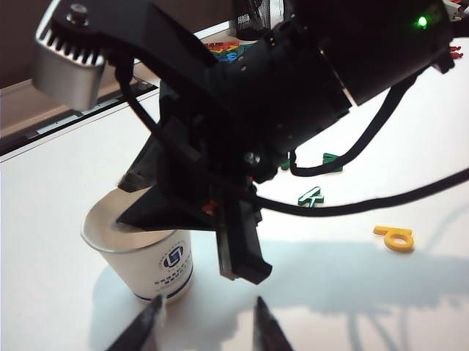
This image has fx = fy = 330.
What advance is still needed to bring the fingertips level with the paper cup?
10.4 cm
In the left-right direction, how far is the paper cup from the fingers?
Left by 5.2 cm
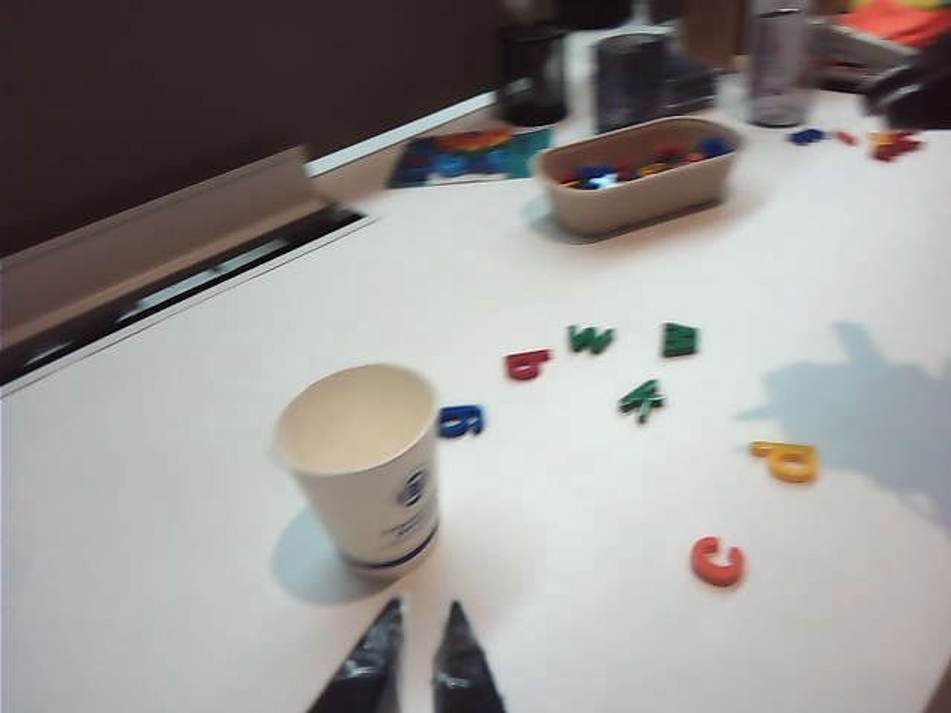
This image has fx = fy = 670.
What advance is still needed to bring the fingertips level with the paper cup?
21.3 cm
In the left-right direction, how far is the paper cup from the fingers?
Left by 6.0 cm
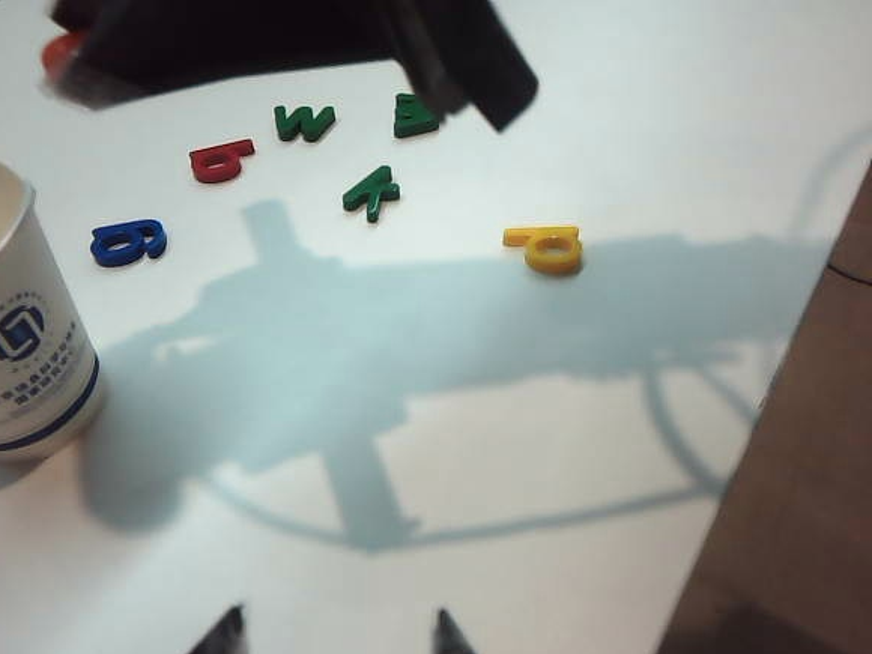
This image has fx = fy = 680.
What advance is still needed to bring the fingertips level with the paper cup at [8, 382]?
11.2 cm
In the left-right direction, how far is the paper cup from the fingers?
Left by 11.1 cm
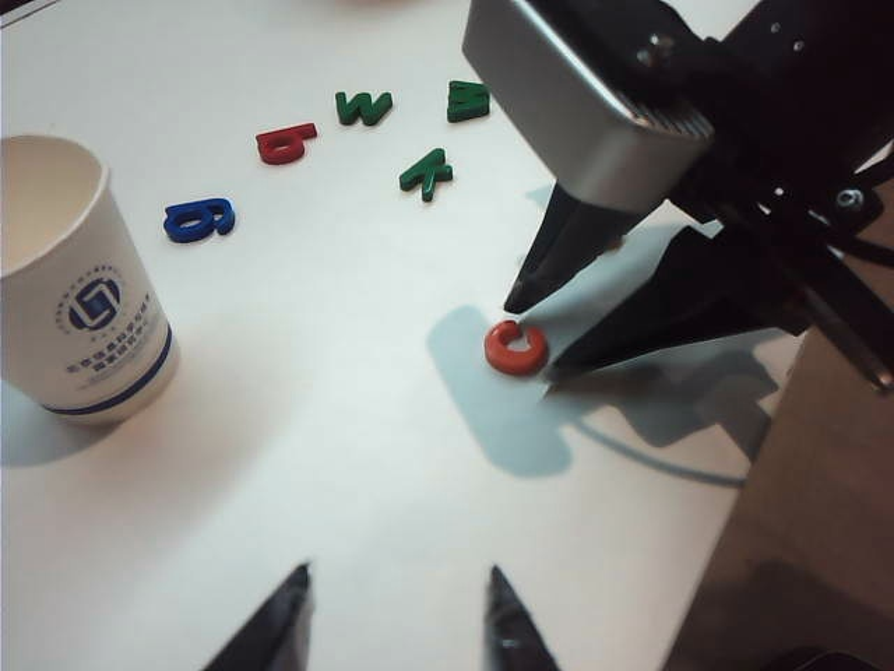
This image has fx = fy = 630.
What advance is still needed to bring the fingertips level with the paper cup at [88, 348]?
11.3 cm
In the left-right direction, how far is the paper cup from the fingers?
Left by 11.2 cm
